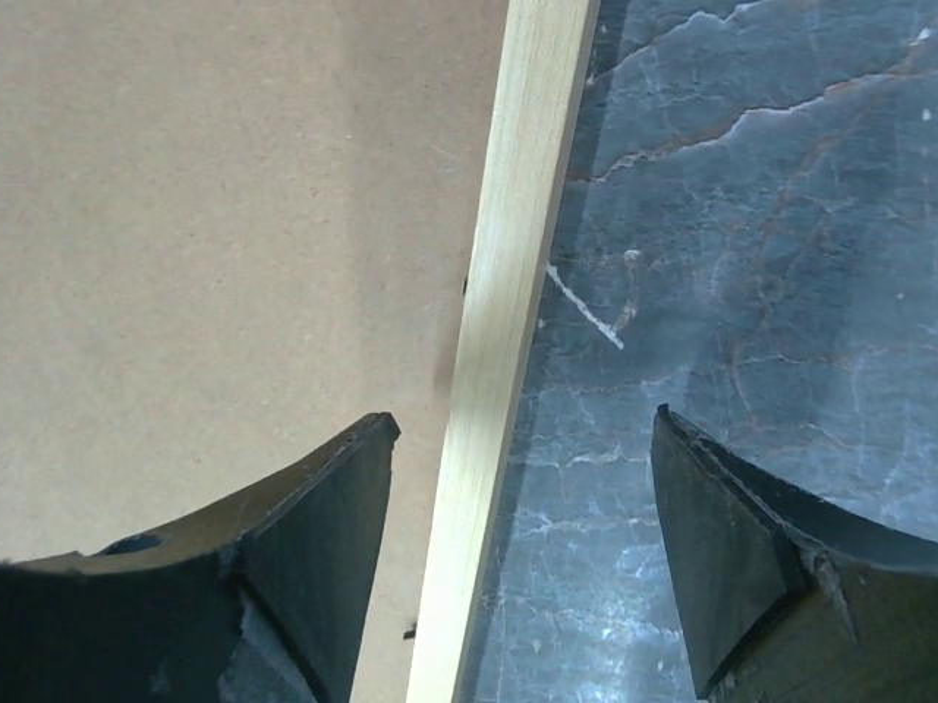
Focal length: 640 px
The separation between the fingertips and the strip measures 79 mm.
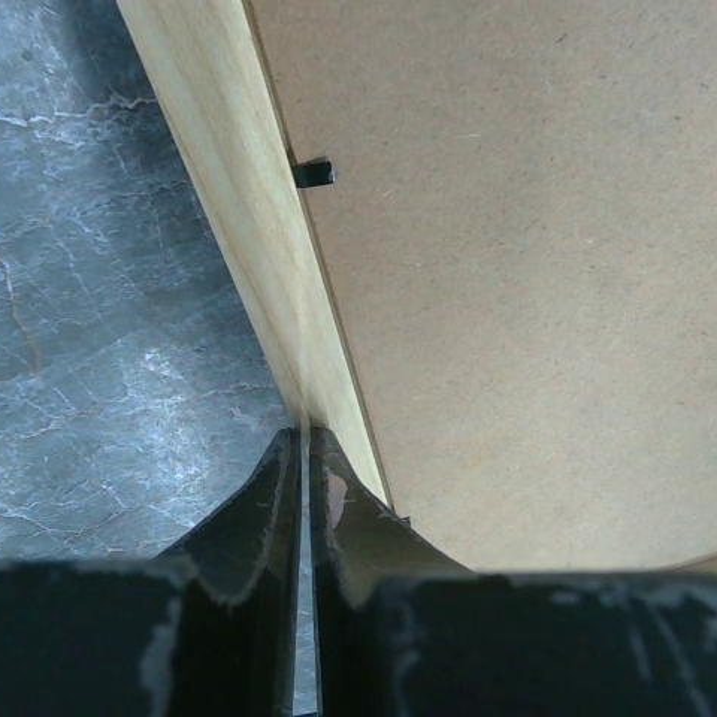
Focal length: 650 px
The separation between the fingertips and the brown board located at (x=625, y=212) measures 85 mm.
